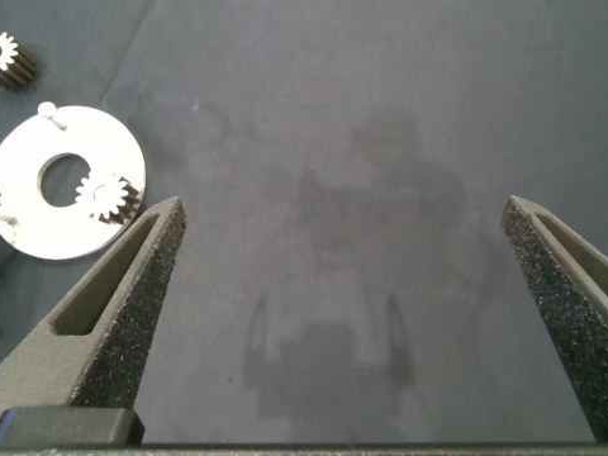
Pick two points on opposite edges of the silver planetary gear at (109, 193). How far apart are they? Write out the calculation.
Physical span ~ 3.7 cm
Edges: (98, 220), (117, 175)
Span in pixels = sqrt((117 - 98)**2 + (220 - 175)**2) = 49 px
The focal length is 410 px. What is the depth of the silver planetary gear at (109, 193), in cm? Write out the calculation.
Distance from the camera = focal length * physical span / span in pixels = 410 * 3.7 / 49 = 31.0 cm
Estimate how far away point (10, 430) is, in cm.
6.0
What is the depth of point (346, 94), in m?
0.369
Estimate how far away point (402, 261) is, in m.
0.338
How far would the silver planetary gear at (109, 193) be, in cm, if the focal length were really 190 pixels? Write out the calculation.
Distance from the camera = focal length * physical span / span in pixels = 190 * 3.7 / 49 = 14.3 cm
